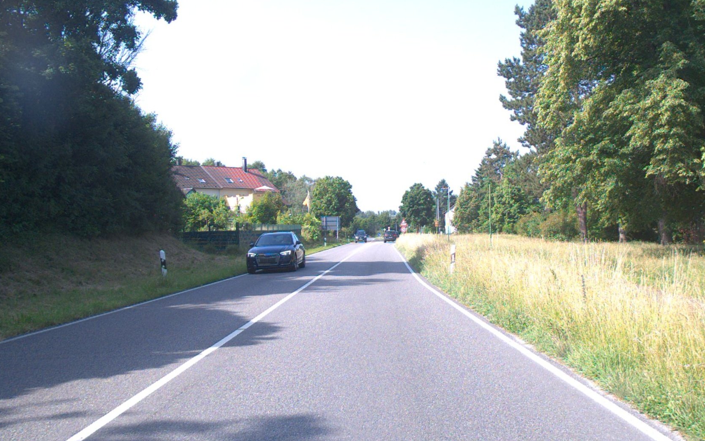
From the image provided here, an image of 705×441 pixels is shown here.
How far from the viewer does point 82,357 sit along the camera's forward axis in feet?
28.5

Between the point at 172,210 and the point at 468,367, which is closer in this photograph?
the point at 468,367

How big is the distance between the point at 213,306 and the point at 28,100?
13.1 m

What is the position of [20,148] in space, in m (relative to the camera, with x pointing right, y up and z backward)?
(-10.37, 2.14, -21.72)

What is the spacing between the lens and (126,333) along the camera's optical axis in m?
10.7

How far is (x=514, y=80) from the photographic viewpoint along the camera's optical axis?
54.0 meters

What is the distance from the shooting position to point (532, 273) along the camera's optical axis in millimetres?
11369

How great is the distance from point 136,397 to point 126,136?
23.1 meters

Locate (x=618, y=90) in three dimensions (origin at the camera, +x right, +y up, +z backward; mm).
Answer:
(11796, 5505, -30140)

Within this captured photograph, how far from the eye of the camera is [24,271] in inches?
749

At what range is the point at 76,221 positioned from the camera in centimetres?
2512

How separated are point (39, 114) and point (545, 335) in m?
19.6

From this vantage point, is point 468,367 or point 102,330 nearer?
point 468,367

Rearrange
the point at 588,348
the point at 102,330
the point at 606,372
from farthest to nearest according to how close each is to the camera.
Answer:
the point at 102,330, the point at 588,348, the point at 606,372

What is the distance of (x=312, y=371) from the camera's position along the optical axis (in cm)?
728

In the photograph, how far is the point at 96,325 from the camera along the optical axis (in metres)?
11.9

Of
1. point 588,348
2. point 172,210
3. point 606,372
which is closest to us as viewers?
point 606,372

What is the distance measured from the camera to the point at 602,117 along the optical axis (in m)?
30.5

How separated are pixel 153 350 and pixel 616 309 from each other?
5.94 metres

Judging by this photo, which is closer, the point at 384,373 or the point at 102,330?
the point at 384,373

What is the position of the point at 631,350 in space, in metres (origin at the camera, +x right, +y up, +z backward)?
(2.92, -1.29, -7.09)

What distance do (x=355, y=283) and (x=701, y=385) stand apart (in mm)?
13410

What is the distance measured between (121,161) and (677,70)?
22.2 metres
